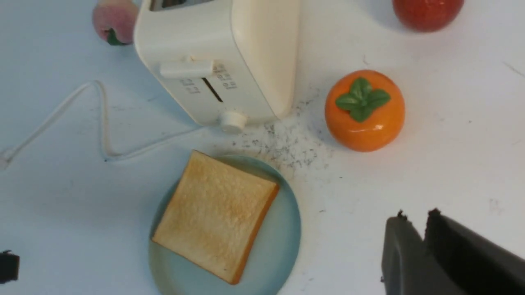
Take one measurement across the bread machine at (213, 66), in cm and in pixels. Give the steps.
Real size ≈ 17.1 cm
Edge pixels: (146, 66), (295, 66)
Size in pixels = 295 - 146 = 149 px
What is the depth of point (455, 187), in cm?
36.3
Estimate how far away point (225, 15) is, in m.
0.325
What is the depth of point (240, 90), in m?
0.385
